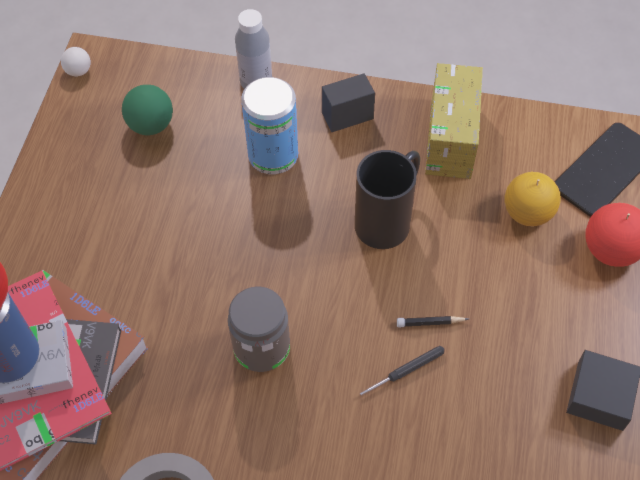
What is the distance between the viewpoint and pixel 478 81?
1.243 metres

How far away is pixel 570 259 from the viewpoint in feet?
3.918

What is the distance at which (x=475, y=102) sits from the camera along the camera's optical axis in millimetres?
1225

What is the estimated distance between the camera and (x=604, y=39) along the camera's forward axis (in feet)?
8.008

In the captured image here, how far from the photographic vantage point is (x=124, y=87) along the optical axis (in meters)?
1.341

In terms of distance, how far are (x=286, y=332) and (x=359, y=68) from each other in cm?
143.0

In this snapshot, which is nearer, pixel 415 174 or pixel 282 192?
pixel 415 174

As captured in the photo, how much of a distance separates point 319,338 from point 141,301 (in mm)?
220

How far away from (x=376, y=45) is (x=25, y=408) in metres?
1.616

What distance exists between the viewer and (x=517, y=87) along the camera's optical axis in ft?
7.754

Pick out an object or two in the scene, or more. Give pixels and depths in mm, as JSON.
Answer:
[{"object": "box", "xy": [604, 390], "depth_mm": 1069}, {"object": "phone", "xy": [602, 170], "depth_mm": 1252}]

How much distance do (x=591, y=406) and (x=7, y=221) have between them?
0.742 m

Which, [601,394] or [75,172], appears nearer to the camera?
[601,394]

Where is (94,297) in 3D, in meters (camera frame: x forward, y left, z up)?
(1.173, 0.273, -0.070)

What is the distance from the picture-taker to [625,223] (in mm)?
1137

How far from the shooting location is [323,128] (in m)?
1.301

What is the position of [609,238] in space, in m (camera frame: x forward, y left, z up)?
(1.138, -0.340, 0.002)

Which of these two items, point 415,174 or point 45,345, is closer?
point 45,345
